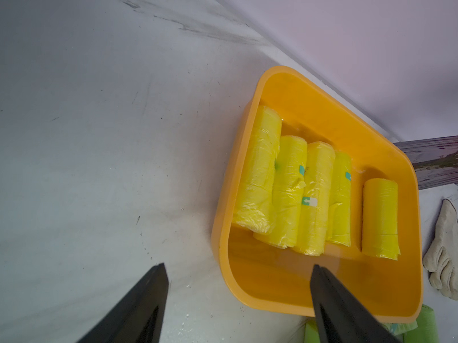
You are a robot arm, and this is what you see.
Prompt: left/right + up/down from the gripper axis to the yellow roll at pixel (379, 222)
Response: It's 22.5 cm right and 13.4 cm down.

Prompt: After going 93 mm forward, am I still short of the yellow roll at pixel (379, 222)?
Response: Yes.

